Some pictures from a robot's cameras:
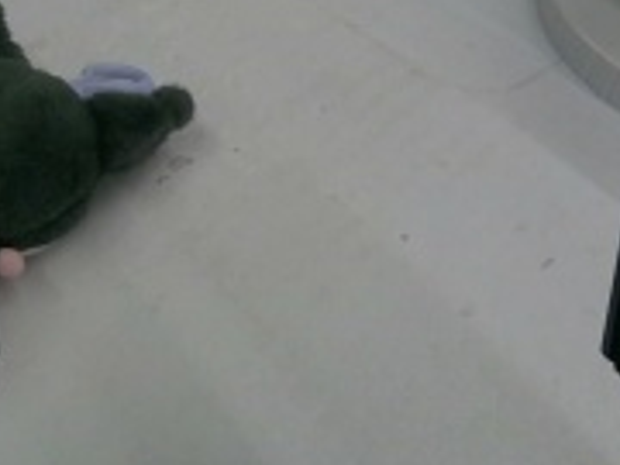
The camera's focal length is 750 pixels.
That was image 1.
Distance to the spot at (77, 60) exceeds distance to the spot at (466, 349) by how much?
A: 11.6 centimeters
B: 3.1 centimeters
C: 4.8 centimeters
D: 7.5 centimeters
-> D: 7.5 centimeters
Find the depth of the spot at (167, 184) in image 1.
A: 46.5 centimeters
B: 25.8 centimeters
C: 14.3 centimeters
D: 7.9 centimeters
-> B: 25.8 centimeters
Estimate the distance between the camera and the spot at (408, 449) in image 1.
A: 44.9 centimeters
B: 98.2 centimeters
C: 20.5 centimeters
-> C: 20.5 centimeters
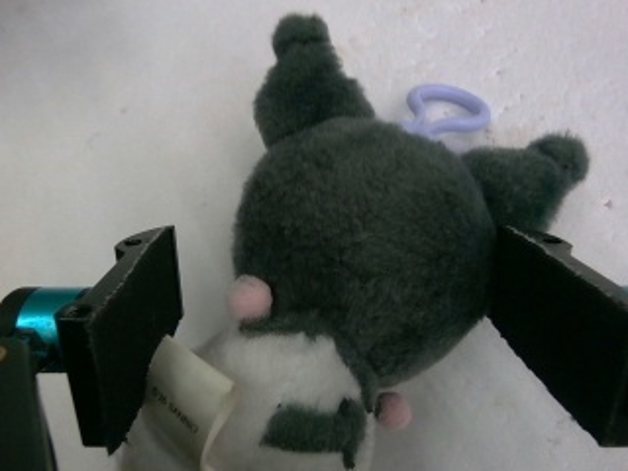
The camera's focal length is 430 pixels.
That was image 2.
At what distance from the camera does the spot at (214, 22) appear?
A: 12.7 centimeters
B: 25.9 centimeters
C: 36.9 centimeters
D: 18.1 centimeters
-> D: 18.1 centimeters
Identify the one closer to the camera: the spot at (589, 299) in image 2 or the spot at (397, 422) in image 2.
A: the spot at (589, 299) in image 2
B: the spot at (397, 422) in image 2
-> A: the spot at (589, 299) in image 2
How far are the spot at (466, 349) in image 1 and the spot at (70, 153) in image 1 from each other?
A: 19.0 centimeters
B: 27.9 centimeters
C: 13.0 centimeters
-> C: 13.0 centimeters
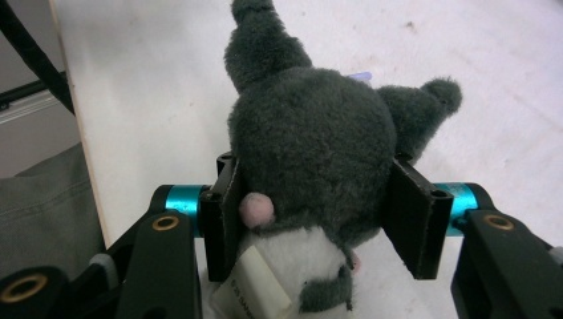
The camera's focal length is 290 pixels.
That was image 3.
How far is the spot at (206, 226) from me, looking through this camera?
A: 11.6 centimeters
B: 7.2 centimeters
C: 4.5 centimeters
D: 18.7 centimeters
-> B: 7.2 centimeters
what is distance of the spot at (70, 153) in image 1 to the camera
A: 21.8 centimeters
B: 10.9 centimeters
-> A: 21.8 centimeters
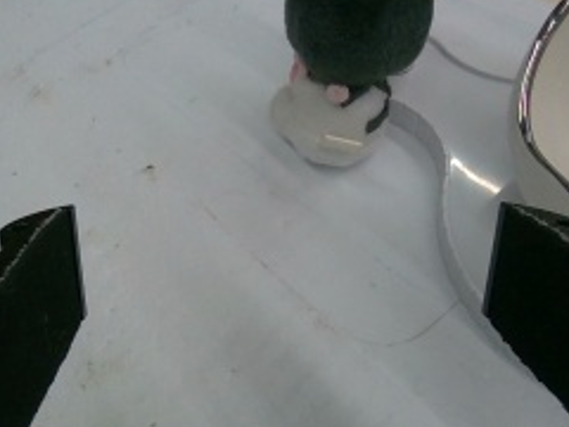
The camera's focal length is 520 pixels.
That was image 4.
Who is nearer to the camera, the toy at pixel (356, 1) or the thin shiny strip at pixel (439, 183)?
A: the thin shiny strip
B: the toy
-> B: the toy
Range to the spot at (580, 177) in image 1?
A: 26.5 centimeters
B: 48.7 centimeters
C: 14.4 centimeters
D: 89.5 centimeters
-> A: 26.5 centimeters
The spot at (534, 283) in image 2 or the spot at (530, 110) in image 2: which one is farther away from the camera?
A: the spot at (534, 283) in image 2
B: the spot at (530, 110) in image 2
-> B: the spot at (530, 110) in image 2
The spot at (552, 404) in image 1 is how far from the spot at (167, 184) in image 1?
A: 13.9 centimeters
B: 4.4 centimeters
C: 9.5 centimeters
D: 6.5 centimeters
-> A: 13.9 centimeters
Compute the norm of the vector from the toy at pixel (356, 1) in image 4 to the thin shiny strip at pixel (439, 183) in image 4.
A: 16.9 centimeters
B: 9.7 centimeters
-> B: 9.7 centimeters
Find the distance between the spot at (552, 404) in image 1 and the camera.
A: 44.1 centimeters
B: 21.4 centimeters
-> B: 21.4 centimeters
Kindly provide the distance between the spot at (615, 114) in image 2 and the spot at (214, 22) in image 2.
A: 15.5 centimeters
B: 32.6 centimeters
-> A: 15.5 centimeters
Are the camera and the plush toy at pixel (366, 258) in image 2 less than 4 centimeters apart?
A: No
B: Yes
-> A: No
